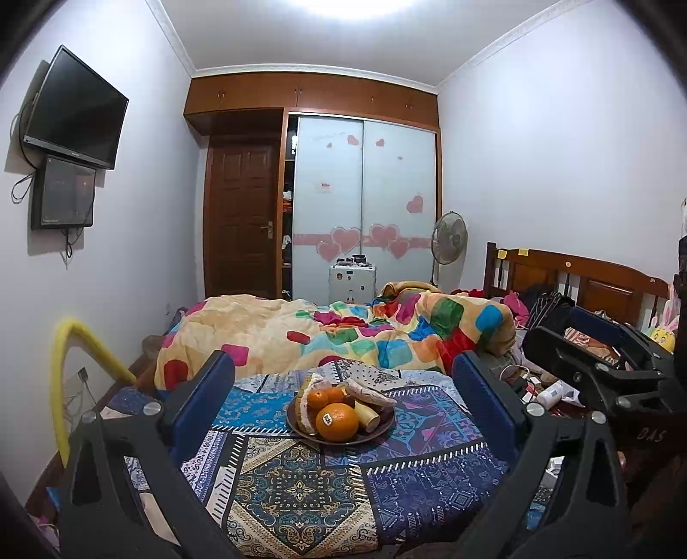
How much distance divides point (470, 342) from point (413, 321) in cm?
32.2

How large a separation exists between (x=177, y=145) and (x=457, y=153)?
2.619 meters

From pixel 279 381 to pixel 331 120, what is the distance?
2316 millimetres

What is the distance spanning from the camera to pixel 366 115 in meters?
2.174

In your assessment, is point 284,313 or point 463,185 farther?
point 463,185

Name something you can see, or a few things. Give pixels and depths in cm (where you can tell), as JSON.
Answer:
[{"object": "rumpled colourful blanket", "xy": [344, 331], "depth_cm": 99.1}, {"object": "wall TV", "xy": [77, 108]}, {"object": "patterned blue cloth", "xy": [301, 482], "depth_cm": 28.0}, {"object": "yellow tube", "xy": [56, 366]}, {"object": "sticker", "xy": [327, 419], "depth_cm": 35.7}, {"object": "brown plate", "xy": [384, 424], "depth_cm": 40.0}]

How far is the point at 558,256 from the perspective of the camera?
1.127m

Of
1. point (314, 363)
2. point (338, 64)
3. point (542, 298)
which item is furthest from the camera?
point (338, 64)

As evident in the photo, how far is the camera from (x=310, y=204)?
2.279 m

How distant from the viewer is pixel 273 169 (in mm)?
2678

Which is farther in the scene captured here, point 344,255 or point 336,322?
point 344,255

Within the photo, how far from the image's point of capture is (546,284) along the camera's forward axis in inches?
46.98

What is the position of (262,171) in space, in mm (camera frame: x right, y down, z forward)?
(-905, -1167, 2663)

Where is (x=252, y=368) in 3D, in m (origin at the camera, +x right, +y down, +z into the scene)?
(-0.265, 0.261, 0.697)

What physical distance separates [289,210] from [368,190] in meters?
0.743

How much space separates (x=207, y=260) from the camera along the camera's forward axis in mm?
2704

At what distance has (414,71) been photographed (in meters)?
1.952

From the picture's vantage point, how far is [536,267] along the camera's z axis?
130.0 cm
